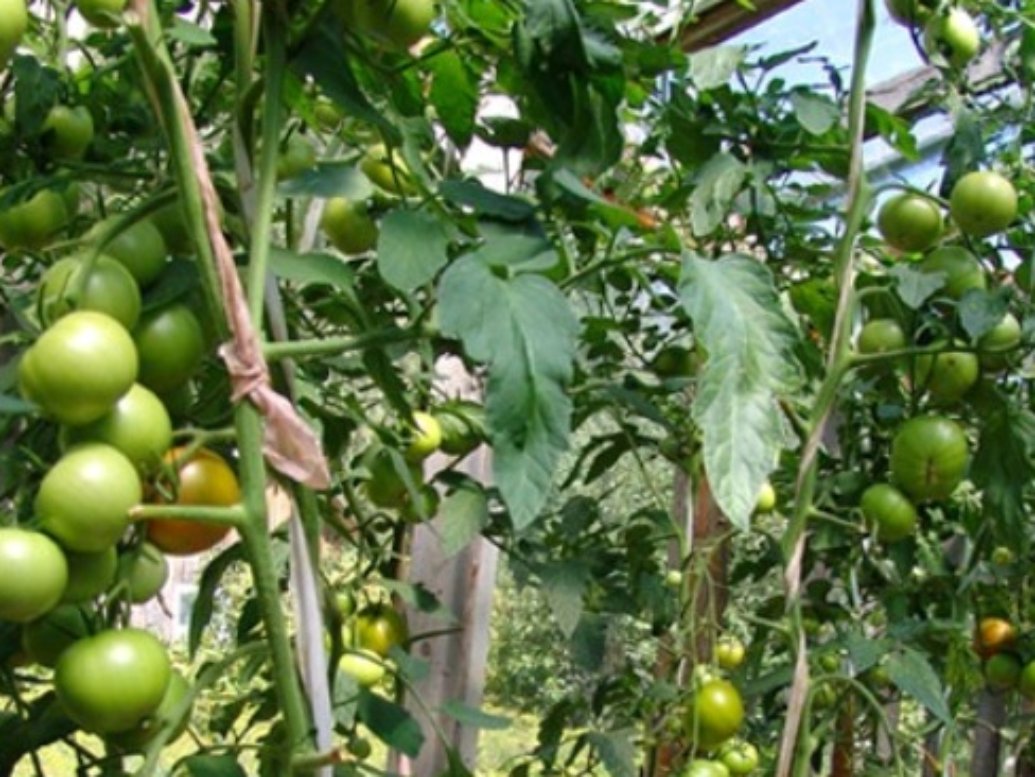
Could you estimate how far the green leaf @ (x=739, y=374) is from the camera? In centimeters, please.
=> 107.7
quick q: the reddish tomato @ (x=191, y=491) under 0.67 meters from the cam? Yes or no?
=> No.
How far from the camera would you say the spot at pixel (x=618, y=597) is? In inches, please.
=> 77.0
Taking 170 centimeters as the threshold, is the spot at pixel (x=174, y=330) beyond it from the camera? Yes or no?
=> No.
